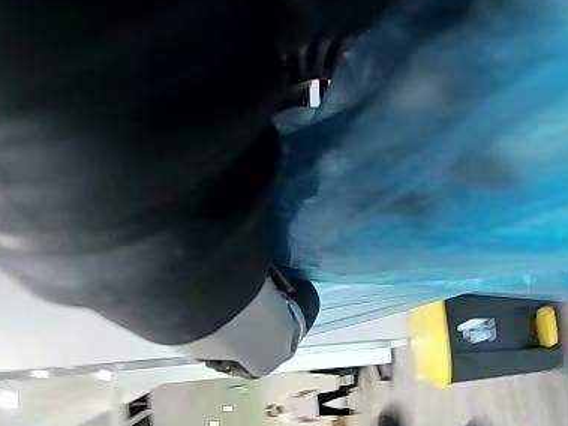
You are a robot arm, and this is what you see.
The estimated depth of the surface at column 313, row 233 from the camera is 83 mm.
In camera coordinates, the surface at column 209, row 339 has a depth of 84 mm.
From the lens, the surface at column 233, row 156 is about 59 mm away.
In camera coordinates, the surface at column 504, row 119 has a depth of 67 mm.
